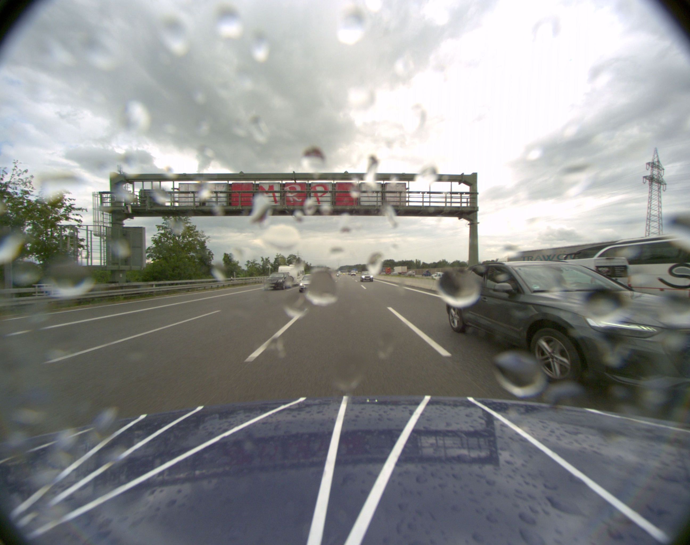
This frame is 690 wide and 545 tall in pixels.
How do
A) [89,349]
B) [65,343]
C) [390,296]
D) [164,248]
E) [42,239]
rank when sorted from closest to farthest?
[89,349], [65,343], [390,296], [42,239], [164,248]

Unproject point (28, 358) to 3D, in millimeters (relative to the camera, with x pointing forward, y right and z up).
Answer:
(5202, -6832, -1780)

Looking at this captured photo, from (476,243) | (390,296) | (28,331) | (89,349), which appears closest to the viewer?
(89,349)

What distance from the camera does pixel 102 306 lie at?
1378 cm

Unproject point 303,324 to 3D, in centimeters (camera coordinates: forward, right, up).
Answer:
(780, -137, -159)

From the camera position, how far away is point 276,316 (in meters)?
9.49

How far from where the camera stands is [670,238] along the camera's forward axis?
1267cm

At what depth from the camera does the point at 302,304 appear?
1268 centimetres

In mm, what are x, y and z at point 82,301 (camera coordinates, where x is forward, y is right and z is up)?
(14611, -15915, -1557)

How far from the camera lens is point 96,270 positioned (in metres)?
14.8

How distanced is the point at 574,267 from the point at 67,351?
2182 cm

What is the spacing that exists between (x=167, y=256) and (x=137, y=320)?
1484 inches

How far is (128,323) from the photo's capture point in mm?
8808

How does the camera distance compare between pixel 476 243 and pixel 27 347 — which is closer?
pixel 27 347

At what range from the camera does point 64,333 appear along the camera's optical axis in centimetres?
749

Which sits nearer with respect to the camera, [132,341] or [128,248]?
[132,341]

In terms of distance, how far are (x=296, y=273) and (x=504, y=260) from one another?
26.8 meters

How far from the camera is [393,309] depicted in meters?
10.5

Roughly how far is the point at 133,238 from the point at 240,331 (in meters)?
16.9

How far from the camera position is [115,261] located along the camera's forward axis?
16.8 metres

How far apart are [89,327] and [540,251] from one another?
1348 inches

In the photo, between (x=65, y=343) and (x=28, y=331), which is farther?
(x=28, y=331)

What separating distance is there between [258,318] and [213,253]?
50499 millimetres
